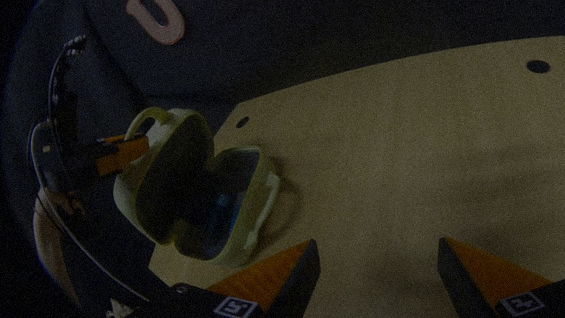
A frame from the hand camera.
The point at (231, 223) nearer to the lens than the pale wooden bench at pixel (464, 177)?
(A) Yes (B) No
(B) No
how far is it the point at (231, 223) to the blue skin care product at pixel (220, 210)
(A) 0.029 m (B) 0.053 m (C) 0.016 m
(B) 0.053 m
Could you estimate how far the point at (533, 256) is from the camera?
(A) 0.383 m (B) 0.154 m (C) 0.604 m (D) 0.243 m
(B) 0.154 m
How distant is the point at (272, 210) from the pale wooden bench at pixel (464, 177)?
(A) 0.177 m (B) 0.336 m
(B) 0.336 m
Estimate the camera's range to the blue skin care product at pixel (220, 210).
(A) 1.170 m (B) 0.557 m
(B) 0.557 m
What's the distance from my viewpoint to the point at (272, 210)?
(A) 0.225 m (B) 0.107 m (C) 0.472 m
(C) 0.472 m
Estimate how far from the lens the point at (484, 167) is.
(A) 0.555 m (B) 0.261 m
(B) 0.261 m
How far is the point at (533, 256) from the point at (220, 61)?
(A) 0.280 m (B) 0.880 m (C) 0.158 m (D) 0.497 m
(B) 0.880 m
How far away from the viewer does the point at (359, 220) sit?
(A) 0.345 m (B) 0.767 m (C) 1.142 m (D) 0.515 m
(A) 0.345 m
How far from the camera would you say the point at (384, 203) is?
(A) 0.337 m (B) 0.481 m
(A) 0.337 m
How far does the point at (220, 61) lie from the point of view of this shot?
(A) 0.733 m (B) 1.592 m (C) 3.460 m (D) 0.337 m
(A) 0.733 m
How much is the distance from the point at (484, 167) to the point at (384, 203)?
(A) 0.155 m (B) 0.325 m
(A) 0.155 m
